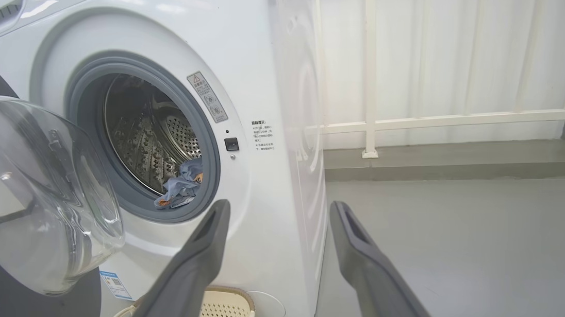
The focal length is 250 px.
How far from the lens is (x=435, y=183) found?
109.6 cm

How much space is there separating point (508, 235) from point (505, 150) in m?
0.551

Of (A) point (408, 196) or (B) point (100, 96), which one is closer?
(B) point (100, 96)

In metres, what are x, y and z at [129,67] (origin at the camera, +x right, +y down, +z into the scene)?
(-0.245, -0.145, 0.406)

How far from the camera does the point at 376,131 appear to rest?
133.9 cm

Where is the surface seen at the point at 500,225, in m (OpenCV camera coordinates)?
(0.699, 0.213, 0.801)

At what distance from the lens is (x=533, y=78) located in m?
1.061

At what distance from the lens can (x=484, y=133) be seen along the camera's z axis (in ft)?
4.007

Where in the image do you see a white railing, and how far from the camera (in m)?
(370,120), 1.227 m

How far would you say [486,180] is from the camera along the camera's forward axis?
41.74 inches

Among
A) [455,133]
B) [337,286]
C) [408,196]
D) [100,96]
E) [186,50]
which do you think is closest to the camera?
[186,50]

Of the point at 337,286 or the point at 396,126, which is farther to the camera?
the point at 396,126

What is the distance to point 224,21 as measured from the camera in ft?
1.108

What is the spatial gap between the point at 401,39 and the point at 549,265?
3.128 ft

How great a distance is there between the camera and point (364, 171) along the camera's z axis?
117.8 cm

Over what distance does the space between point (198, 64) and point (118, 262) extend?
1.772 feet

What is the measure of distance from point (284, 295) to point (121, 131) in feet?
1.780

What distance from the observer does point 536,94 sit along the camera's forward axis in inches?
42.36
